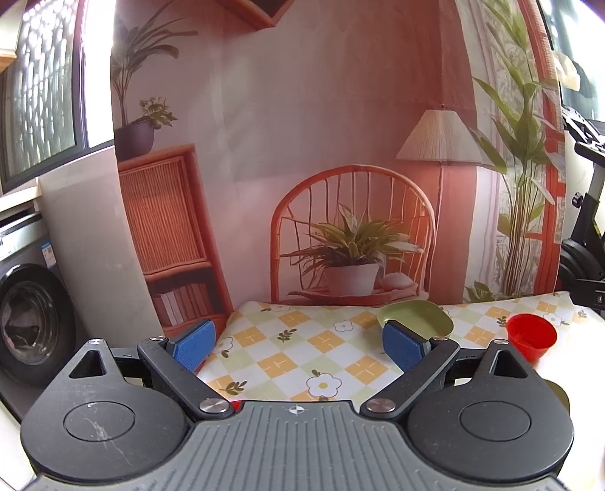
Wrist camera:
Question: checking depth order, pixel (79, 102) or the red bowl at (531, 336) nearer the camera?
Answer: the red bowl at (531, 336)

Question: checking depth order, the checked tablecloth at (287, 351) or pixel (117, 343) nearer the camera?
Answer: the checked tablecloth at (287, 351)

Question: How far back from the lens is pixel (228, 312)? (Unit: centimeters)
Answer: roughly 76.0 cm

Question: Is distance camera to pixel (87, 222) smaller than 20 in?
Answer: nope

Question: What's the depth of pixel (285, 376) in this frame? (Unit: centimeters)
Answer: roughly 46.3 cm

